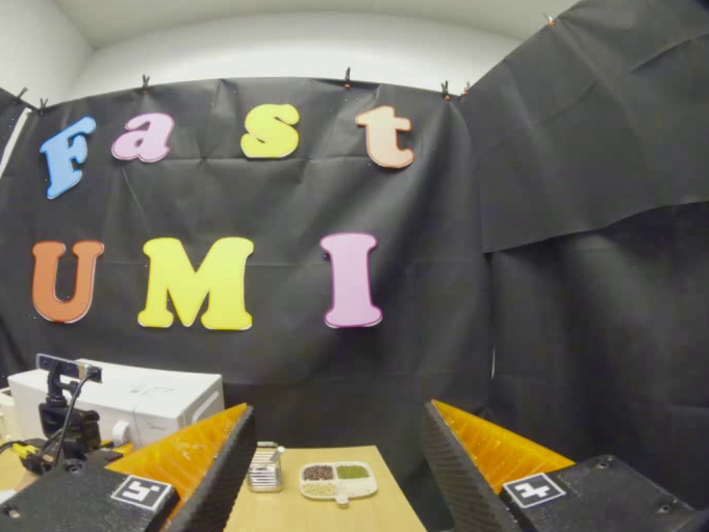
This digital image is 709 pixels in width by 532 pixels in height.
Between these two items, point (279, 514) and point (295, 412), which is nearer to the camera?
point (279, 514)

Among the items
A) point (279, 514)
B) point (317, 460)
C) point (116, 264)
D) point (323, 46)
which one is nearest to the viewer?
point (279, 514)

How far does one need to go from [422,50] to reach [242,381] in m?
2.12

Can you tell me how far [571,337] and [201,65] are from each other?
1.88 m

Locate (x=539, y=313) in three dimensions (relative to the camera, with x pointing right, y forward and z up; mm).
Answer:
(491, 772, -137)

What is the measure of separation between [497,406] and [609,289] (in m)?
0.52

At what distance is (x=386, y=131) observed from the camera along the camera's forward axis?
106.8cm

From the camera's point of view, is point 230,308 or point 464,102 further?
point 464,102

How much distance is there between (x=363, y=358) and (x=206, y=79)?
1304mm

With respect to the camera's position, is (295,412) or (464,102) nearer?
(295,412)

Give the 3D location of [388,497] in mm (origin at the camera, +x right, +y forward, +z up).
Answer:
(81, 496, -504)

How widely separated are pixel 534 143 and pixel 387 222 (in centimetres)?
52.6

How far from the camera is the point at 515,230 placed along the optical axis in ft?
2.87

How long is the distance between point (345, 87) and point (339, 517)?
4.743 feet

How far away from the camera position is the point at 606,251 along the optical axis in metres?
0.58

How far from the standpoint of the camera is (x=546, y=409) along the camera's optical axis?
0.68 metres

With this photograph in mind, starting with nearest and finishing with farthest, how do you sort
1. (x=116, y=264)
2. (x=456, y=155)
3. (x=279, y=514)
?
(x=279, y=514) < (x=116, y=264) < (x=456, y=155)

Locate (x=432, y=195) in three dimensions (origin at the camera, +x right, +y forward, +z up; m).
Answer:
(0.257, 1.045, 0.261)

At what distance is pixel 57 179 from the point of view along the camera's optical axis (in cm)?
81.1

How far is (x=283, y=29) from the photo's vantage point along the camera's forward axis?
1396mm

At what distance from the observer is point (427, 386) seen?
3.026 feet

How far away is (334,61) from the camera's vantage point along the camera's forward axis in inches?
53.36

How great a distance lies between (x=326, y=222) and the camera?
3.240 ft
